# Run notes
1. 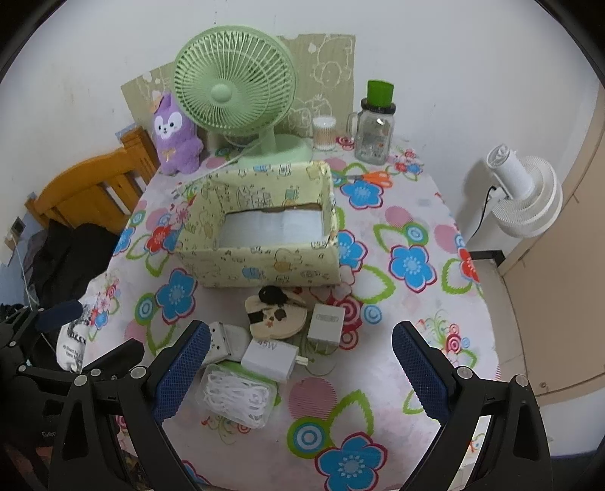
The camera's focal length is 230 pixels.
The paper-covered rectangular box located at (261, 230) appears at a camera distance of 378 millimeters.
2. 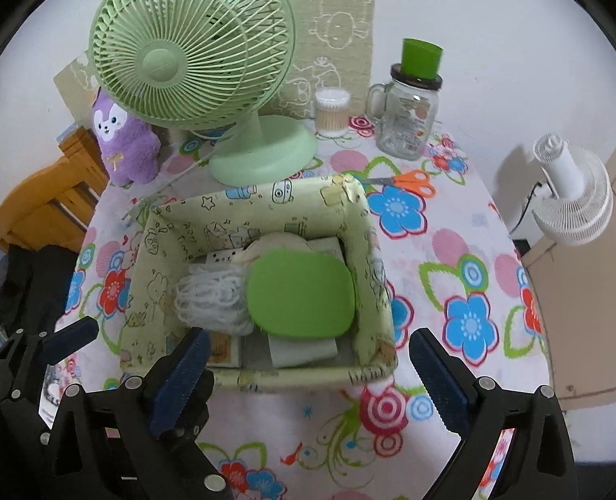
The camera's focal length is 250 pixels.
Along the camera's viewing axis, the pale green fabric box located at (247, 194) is 200 millimeters out.
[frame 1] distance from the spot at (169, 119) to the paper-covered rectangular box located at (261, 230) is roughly 375 millimeters
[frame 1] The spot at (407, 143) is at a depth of 526 millimeters.
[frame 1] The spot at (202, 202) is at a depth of 314 millimeters.
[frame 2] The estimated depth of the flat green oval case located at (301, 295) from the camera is 195 millimeters.
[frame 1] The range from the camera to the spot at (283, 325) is 272 millimeters.
